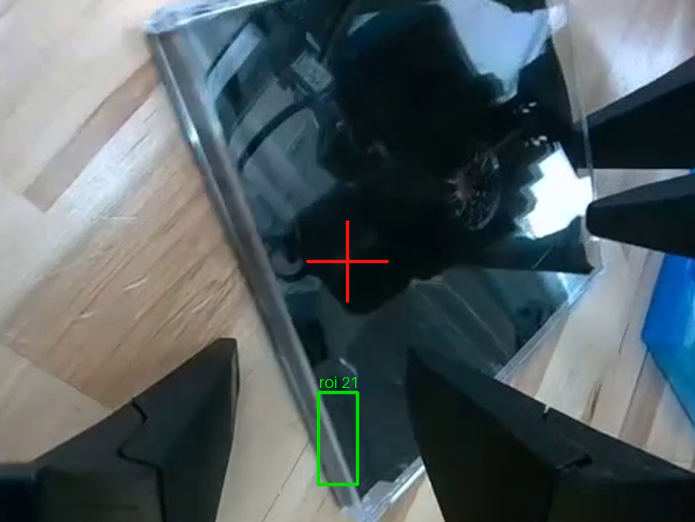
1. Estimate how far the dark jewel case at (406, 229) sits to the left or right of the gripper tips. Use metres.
right by 0.022
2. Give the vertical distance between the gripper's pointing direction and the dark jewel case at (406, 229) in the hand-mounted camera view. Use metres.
up by 0.022
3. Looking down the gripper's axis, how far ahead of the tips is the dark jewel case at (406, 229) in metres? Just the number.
0.034
